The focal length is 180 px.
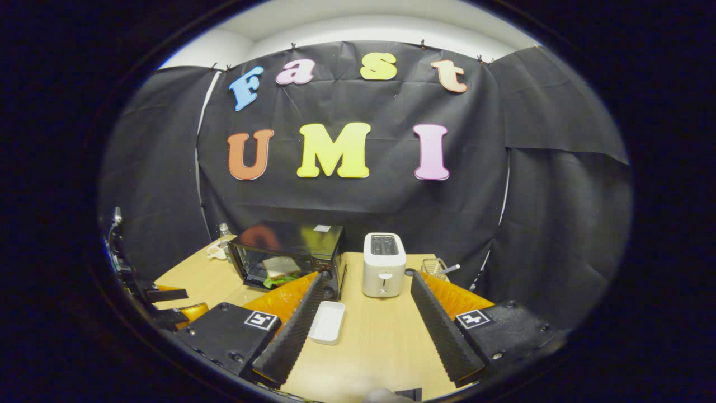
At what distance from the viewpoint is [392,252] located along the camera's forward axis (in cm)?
50.9

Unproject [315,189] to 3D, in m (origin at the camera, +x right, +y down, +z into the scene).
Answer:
(-0.218, -0.091, 0.863)

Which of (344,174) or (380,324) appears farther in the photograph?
(344,174)

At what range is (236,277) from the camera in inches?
20.70

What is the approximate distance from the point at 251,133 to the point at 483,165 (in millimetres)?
1272

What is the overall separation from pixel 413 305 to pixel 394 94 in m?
1.02

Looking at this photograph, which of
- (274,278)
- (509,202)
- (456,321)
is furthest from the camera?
(509,202)

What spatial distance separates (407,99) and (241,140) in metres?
0.95

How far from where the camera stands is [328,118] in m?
0.80

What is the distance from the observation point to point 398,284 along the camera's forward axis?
492 millimetres

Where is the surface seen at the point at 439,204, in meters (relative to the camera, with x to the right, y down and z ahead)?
(0.390, -0.010, 0.816)

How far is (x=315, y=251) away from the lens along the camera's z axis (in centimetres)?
45.5

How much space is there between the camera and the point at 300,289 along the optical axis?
113mm

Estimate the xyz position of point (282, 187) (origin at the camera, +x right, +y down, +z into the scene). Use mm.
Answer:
(-399, -110, 871)

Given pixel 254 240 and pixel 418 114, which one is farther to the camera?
pixel 418 114

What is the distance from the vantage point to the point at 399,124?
2.524ft

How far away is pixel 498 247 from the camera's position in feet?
2.54

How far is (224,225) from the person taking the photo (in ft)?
1.67

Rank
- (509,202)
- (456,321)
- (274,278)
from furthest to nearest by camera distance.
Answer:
(509,202) → (274,278) → (456,321)

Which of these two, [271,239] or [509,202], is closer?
[271,239]

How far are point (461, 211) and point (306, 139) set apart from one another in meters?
0.89

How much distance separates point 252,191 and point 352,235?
2.062ft

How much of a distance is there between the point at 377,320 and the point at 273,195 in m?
0.82
